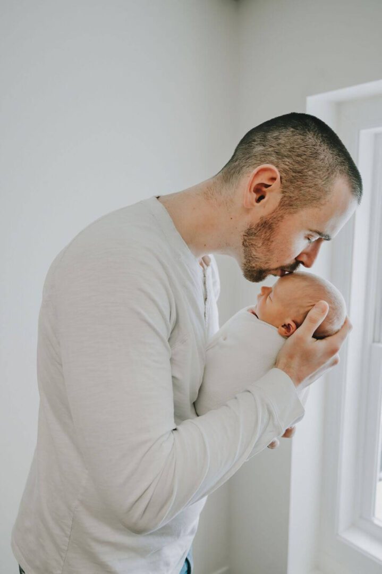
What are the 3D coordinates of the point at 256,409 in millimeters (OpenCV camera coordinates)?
(114, 212, 811)

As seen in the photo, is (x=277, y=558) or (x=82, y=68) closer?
(x=82, y=68)

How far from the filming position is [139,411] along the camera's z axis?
68cm

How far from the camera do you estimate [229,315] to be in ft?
6.88

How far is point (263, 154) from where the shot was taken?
933 millimetres

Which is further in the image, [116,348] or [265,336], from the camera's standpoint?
[265,336]

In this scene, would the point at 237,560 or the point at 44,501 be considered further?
the point at 237,560

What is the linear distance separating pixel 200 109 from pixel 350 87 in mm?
594

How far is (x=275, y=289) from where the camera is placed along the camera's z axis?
115 centimetres

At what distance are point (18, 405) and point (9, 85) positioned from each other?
0.98 metres

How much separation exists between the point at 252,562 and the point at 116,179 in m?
1.78

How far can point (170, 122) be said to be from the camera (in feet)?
5.86

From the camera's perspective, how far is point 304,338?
95 centimetres

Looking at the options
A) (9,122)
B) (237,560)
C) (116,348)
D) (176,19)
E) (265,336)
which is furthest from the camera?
(237,560)

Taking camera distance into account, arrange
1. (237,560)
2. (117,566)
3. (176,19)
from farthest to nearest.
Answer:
(237,560), (176,19), (117,566)

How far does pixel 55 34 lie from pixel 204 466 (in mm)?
1337

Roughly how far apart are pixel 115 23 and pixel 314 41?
0.69 metres

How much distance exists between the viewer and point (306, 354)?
0.94 m

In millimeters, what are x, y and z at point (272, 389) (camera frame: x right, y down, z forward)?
(147, 185, 848)

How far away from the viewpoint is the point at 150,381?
70 centimetres

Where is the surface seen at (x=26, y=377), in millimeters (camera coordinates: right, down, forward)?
(-532, 291, 1512)

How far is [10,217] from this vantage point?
4.65 feet

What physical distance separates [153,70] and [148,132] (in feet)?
0.72
